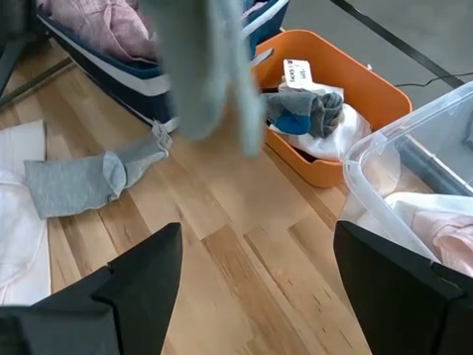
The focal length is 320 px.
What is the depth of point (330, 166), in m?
0.349
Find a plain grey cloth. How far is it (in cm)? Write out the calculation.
Position in the image: (72, 183)
Edges: (30, 194), (168, 152)
Apparent size = sqrt((168 - 30)^2 + (194 - 152)^2) = 144 px
Real size: about 17.9 cm
Depth = focal length * real size / apparent size = 320 * 17.9 / 144 = 39.8 cm
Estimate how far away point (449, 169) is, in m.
0.374
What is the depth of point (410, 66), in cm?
171.9
